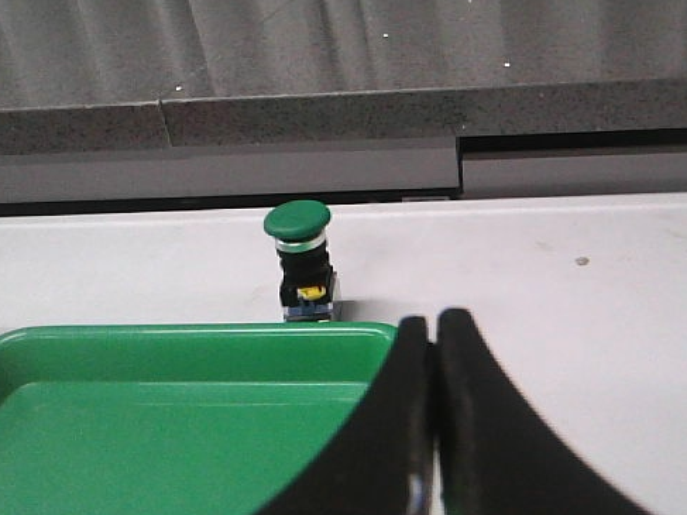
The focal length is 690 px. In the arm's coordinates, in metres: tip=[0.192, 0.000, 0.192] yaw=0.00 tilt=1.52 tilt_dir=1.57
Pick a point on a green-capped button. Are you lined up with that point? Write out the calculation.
Green-capped button: pixel (301, 260)
Spot straight below the gripper: below the picture
Error right in the picture ≈ -0.086 m
Error up in the picture ≈ 0.246 m
Picture right, in the arm's axes = (cos(yaw), sin(yaw)) = (cos(0.00), sin(0.00)) = (1.000, 0.000)
Picture up, in the arm's axes = (-sin(yaw), cos(yaw)) = (0.000, 1.000)
Move = error right * picture right + error up * picture up = -0.086 * (1.000, 0.000) + 0.246 * (0.000, 1.000) = (-0.086, 0.246) m
New position = tip + move = (0.192, 0.000) + (-0.086, 0.246) = (0.106, 0.246) m
Distance to move = sqrt((-0.086)^2 + 0.246^2) = 0.261 m
Lined up (within 0.02 m)? 0.261 >= 0.02, so no
